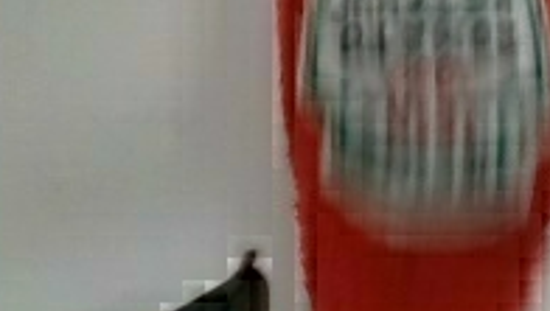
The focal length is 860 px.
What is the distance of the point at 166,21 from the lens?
0.229 meters

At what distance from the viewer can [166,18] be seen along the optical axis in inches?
9.01

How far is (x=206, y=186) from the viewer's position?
22.7 cm

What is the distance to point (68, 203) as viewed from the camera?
0.228 metres

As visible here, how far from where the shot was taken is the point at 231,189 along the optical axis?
0.743 feet

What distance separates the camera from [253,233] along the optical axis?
0.226 metres

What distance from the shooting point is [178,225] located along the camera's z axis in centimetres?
22.6

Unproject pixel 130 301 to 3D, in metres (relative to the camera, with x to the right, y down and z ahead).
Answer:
(-0.037, 0.038, 0.226)

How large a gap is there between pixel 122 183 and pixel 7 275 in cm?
3.8

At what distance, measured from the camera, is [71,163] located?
228 mm

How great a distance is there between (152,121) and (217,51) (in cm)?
2.5

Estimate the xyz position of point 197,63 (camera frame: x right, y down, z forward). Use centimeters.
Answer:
(-2.0, -2.4, 22.8)

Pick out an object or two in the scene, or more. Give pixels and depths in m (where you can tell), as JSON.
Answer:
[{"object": "table", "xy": [37, 273], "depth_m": 0.227}, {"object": "ketchup", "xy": [425, 91]}]

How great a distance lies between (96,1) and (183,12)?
0.023 meters

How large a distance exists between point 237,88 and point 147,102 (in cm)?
2.4
